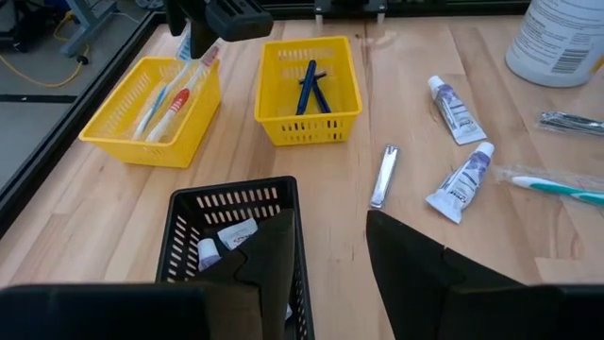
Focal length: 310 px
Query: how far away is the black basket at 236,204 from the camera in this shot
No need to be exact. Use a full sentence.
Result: The distance between the lens and the black basket at 236,204 is 29cm.
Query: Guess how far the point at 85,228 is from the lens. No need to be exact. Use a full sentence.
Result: From the look of it, the point at 85,228 is 32cm from the camera.
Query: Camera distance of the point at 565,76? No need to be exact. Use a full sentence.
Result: Relative to the camera, the point at 565,76 sits at a depth of 38cm.
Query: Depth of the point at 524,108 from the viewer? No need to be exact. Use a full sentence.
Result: The photo places the point at 524,108 at a depth of 38cm.
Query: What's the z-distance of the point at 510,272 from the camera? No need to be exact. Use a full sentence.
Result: From the look of it, the point at 510,272 is 26cm from the camera.
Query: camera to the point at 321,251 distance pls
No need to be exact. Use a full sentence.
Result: From where the picture was taken, the point at 321,251 is about 29cm away.
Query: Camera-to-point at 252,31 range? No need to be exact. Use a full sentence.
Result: The point at 252,31 sits 27cm from the camera.
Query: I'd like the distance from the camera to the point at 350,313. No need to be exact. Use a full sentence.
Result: Measured from the camera, the point at 350,313 is 25cm away.
